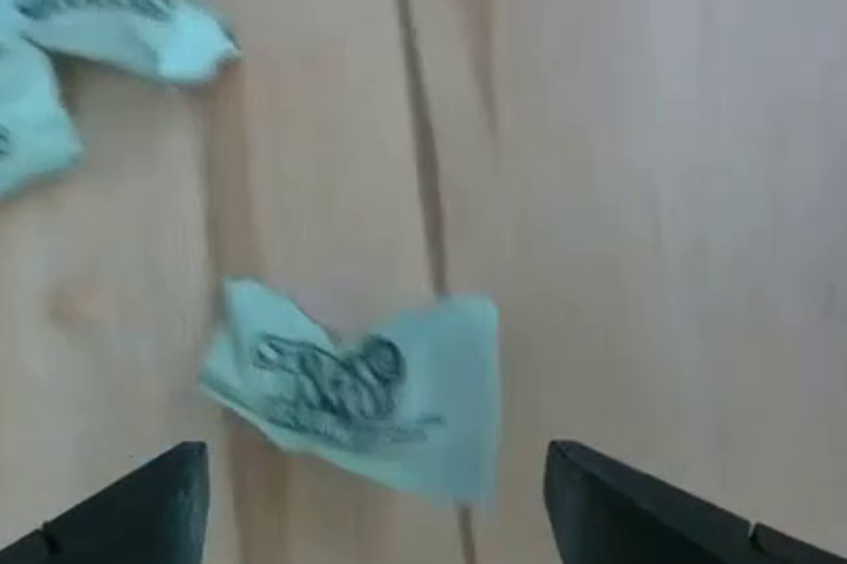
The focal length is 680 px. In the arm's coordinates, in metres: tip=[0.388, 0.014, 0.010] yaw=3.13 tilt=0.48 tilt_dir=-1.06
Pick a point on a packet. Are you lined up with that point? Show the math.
Packet: pixel (354, 388)
Spot straight below the gripper: (405, 468)
Error right in the image ≈ -0.009 m
Error up in the image ≈ 0.015 m
Image right, in the arm's axes = (cos(yaw), sin(yaw)) = (cos(3.13), sin(3.13)) = (-1.000, 0.012)
Image up, in the arm's axes = (-sin(yaw), cos(yaw)) = (-0.012, -1.000)
Move = error right × image right + error up × image up = -0.009 × (-1.000, 0.012) + 0.015 × (-0.012, -1.000) = (0.009, -0.015) m
Goal = tip + move = (0.388, 0.014) + (0.009, -0.015) = (0.397, -0.001) m
Distance to move = √(0.009² + (-0.015)²) = 0.017 m
Lined up (within 0.02 m)? 0.017 < 0.02, so yes
